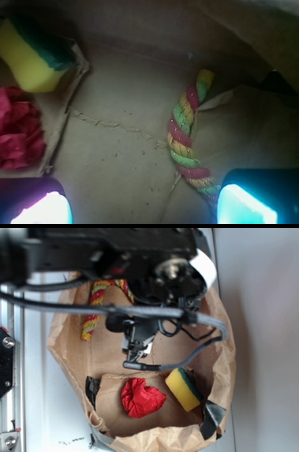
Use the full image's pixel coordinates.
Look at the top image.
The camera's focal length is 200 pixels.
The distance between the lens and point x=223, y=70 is 17.6 centimetres.
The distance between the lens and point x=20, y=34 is 12.8 centimetres.
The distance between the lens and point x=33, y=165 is 15.6 centimetres.
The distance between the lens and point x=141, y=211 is 16.7 centimetres.
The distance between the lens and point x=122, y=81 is 17.6 centimetres.
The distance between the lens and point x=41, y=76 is 12.4 centimetres.
